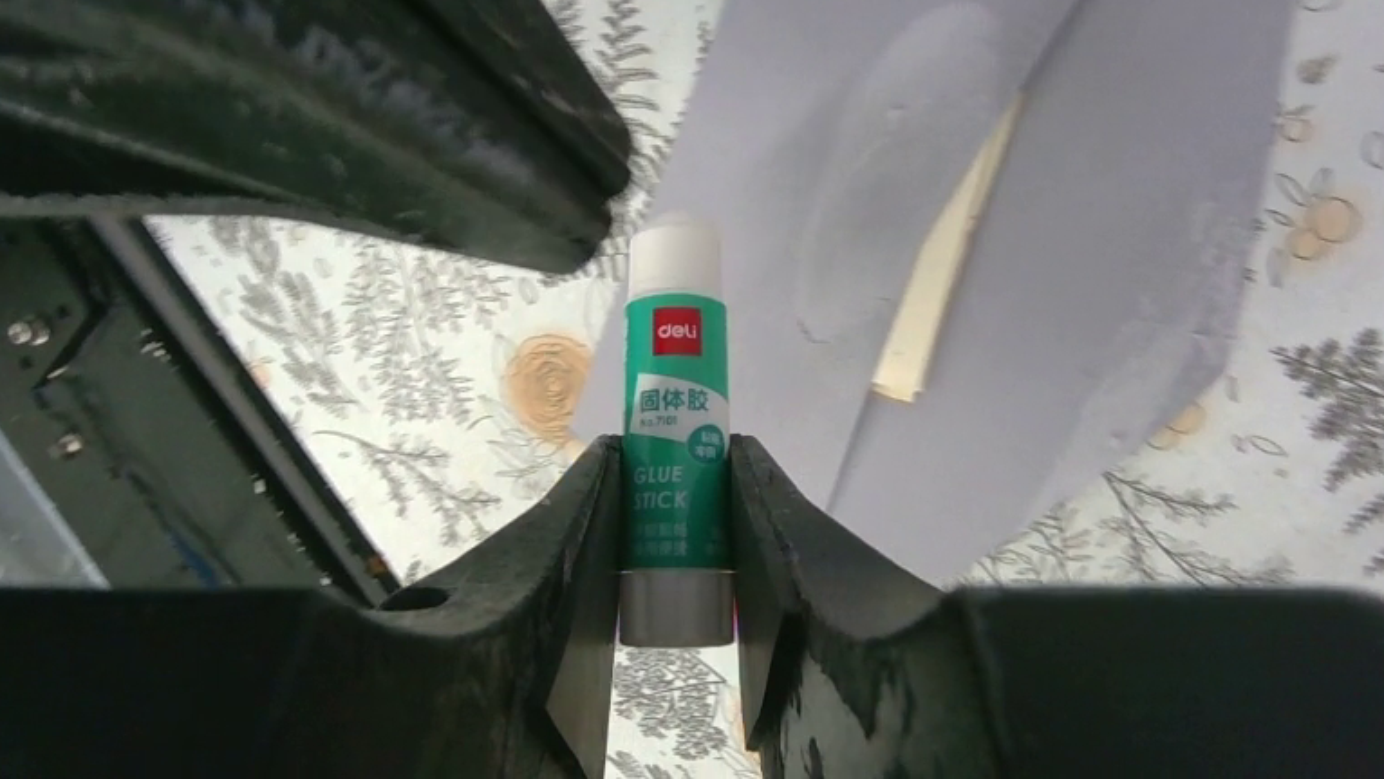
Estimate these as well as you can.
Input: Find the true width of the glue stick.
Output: 1.8 centimeters.
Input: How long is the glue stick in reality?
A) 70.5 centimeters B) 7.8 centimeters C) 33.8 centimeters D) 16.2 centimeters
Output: B)
